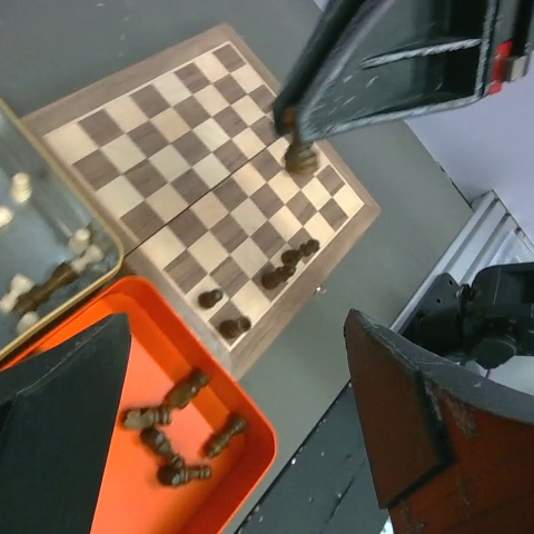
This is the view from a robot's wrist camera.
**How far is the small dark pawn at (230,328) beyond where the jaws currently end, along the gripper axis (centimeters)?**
approximately 11.8 centimeters

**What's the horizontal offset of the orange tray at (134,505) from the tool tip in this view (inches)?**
left by 3.0 inches

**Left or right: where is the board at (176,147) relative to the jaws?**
left

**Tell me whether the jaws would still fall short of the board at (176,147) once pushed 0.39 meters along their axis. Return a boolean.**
false

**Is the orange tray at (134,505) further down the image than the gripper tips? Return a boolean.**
true

